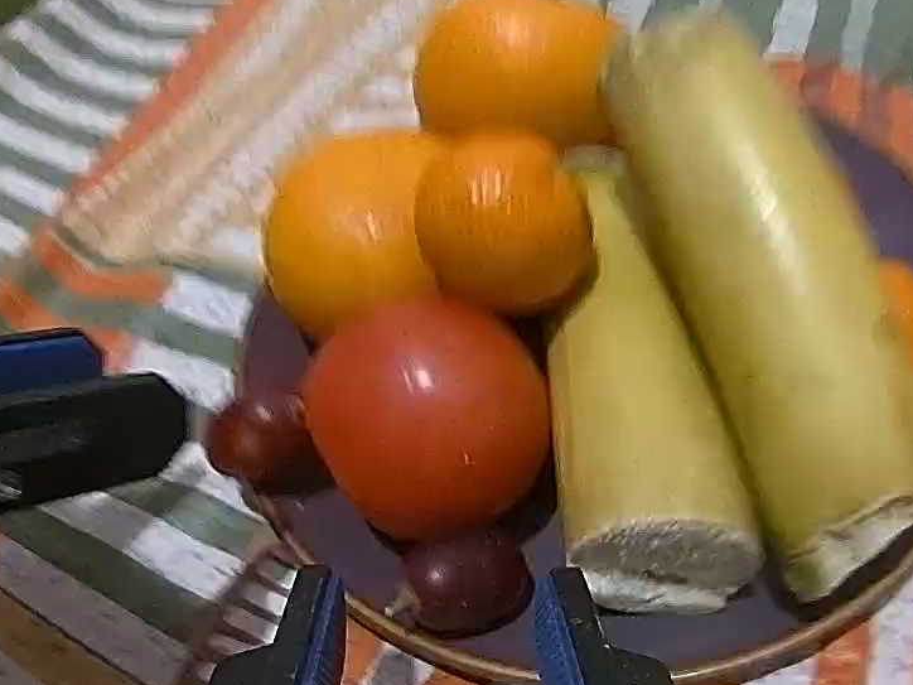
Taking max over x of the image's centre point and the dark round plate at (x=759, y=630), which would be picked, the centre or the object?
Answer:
the object
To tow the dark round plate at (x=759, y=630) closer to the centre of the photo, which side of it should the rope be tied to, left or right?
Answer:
left
